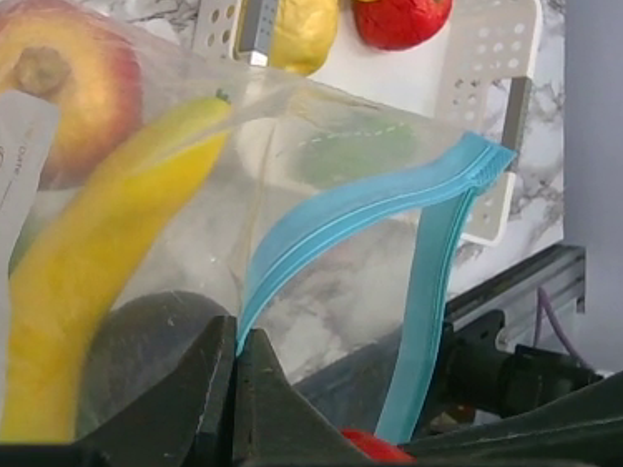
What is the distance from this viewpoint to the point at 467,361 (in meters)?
0.639

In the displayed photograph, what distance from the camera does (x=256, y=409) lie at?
0.300 ft

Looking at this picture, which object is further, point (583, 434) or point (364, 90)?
point (364, 90)

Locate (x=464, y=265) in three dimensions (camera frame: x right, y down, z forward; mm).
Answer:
(155, 33, 678)

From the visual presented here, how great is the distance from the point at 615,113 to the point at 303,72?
0.535m

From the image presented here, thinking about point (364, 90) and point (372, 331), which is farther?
point (372, 331)

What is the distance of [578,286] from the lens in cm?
88.0

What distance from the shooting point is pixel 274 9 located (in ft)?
1.141

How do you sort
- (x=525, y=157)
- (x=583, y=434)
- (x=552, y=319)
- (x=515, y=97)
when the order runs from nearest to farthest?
(x=583, y=434)
(x=515, y=97)
(x=525, y=157)
(x=552, y=319)

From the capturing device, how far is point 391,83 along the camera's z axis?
1.809ft

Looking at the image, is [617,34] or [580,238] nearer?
[617,34]

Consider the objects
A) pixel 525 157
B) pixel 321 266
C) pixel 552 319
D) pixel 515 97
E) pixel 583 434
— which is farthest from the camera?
pixel 552 319

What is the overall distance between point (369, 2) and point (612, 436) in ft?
1.265

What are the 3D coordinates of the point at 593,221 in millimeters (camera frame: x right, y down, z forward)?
(356, -14, 850)

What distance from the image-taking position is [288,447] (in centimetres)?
7.8

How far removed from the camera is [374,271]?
57.0 centimetres

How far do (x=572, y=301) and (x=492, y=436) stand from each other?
0.759 metres

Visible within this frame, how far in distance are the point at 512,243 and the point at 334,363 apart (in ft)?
1.007

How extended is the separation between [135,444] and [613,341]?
0.905 m

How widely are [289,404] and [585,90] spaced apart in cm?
81.7

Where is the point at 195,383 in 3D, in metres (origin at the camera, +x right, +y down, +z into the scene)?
(-0.018, 0.024, 0.101)

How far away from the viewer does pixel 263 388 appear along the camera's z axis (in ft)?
0.330

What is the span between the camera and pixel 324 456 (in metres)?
0.075
